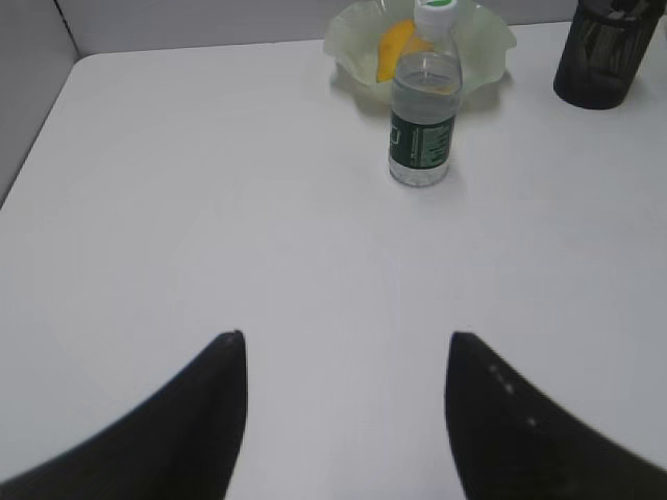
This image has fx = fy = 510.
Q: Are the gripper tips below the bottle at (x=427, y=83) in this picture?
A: Yes
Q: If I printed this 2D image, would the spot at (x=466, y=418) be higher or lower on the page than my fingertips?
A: Lower
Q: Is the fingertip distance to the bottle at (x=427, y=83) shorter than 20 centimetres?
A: No
